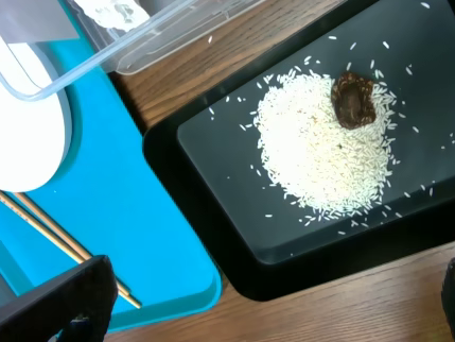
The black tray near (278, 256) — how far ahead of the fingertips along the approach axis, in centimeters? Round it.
20 cm forward.
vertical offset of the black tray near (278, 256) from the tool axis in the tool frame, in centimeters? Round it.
17 cm down.
